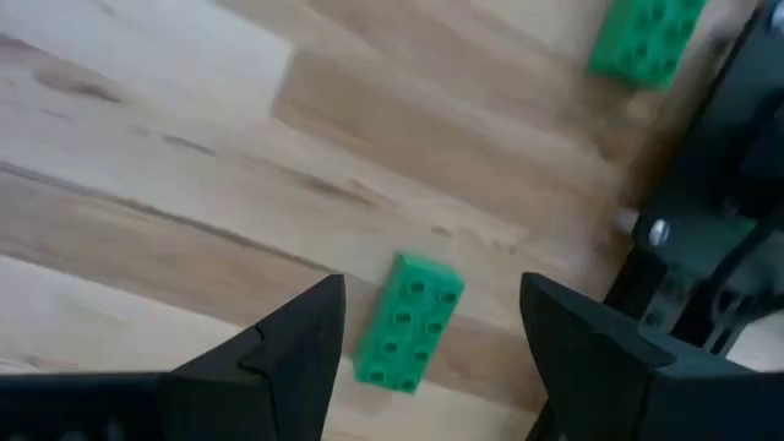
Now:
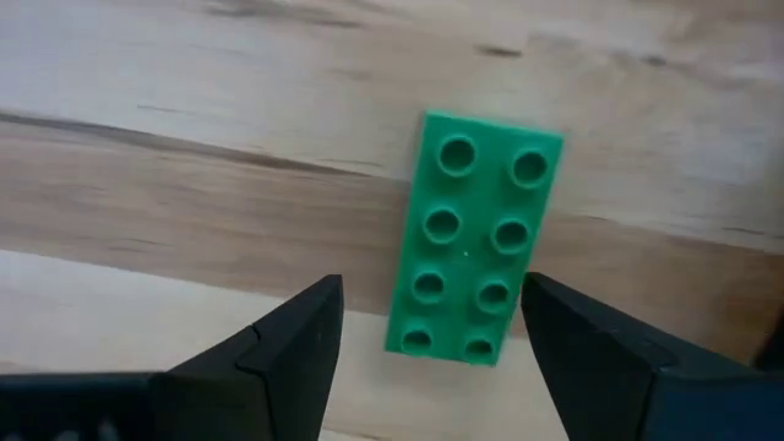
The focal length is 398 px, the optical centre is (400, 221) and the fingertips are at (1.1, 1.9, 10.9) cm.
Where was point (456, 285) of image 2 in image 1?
[403, 349]
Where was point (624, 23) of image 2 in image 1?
[500, 229]
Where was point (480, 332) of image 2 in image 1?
[410, 376]
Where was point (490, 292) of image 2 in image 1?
[419, 355]
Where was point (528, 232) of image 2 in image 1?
[442, 328]
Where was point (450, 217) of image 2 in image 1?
[407, 315]
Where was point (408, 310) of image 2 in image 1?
[374, 360]
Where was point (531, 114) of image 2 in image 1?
[452, 265]
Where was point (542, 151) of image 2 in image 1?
[455, 292]
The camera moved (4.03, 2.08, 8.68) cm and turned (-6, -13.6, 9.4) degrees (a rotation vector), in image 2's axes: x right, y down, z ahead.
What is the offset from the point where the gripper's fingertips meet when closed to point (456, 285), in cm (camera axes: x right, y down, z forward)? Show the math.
In image 1: (403, 349)
Lens distortion: small
Corrected for the turn = (403, 349) rotated by (6, 13.6, -9.4) degrees = (516, 298)
Shift in x = 516 - 456 = 60 px
Pixels from centre = 516 - 400 = 116 px
Depth = (focal length * move right - pixels from centre * move ahead) / shift = (398 * 4.03 - 116 * 8.68) / 60 = (1603.94 - 1006.88) / 60 = 597.06 / 60 = 10.0 cm
Right of the camera = (x - centre x) * depth / focal length = (456 - 400) * 10.0 / 398 = 1.4 cm
Down from the camera = (y - centre y) * depth / focal length = (285 - 221) * 10.0 / 398 = 1.6 cm
Offset = (right, down, depth) - fingertips = (1.4, 1.6, 10.0) - (1.1, 1.9, 10.9) = (0.3, -0.3, -0.9) cm
Would the fingertips close on that exact spot? yes
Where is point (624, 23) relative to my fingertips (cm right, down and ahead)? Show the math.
In image 1: (500, 229)
Lens distortion: small
Corrected for the turn = (500, 229) rotated by (6, 13.6, -9.4) degrees = (606, 160)
Shift in y = 160 - 23 = 137 px
Pixels from centre = 160 - 221 = -61 px
Depth = (focal length * move down - pixels from centre * move ahead) / shift = (398 * 2.08 - (-61) * 8.68) / 137 = (827.84 - (-529.48)) / 137 = 1357.32 / 137 = 9.9 cm
Right of the camera = (x - centre x) * depth / focal length = (624 - 400) * 9.9 / 398 = 5.6 cm
Down from the camera = (y - centre y) * depth / focal length = (23 - 221) * 9.9 / 398 = -4.9 cm
Offset = (right, down, depth) - fingertips = (5.6, -4.9, 9.9) - (1.1, 1.9, 10.9) = (4.5, -6.8, -1.0) cm
Would the fingertips close on that exact spot? no
